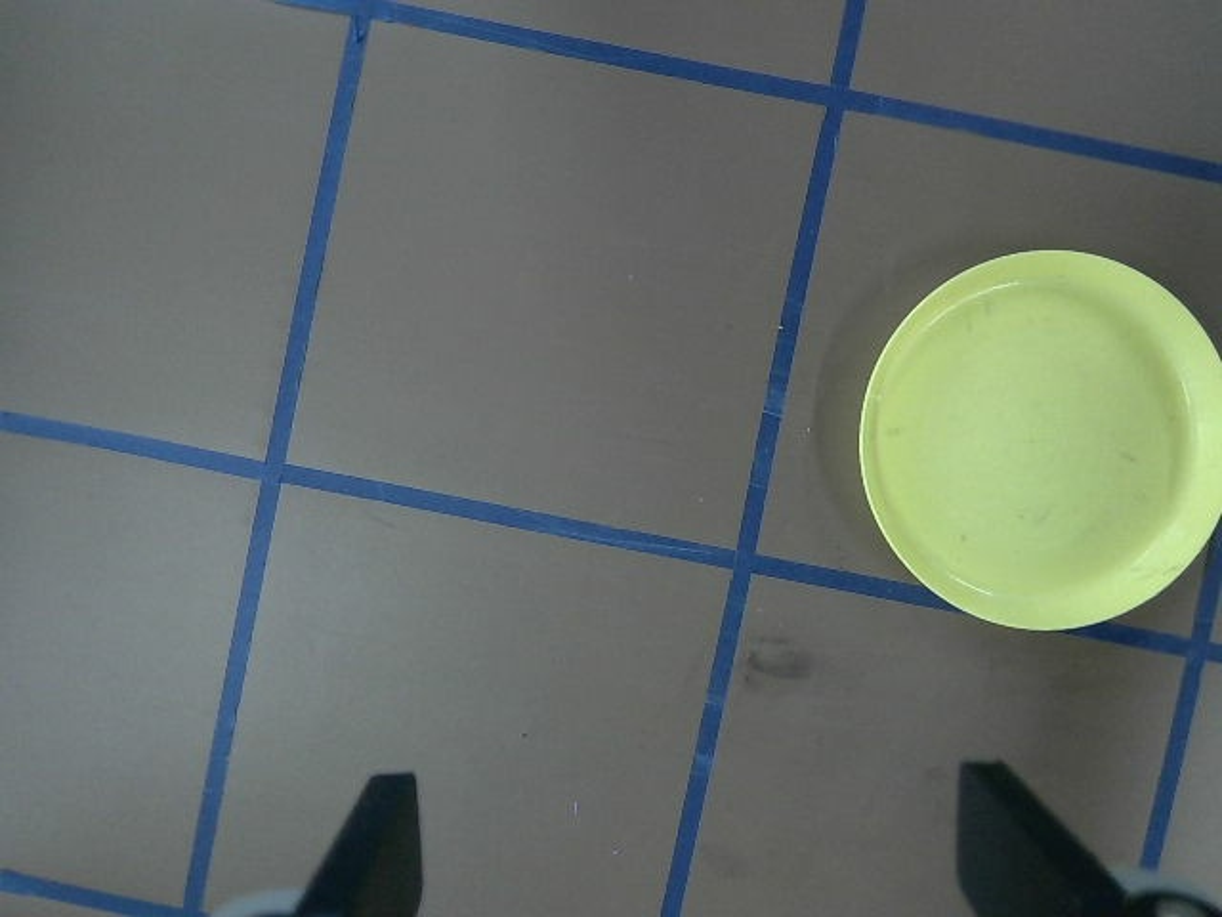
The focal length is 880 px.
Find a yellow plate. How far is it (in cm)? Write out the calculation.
Position in the image: (1041, 415)
Edge pixels: (1040, 251), (1040, 627)
Span in pixels = 627 - 251 = 376 px
Physical span ≈ 18.6 cm
Depth = focal length * physical span / span in pixels = 880 * 18.6 / 376 = 43.5 cm
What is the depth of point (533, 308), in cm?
44.5
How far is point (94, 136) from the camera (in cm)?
44.3
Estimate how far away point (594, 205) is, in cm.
44.4
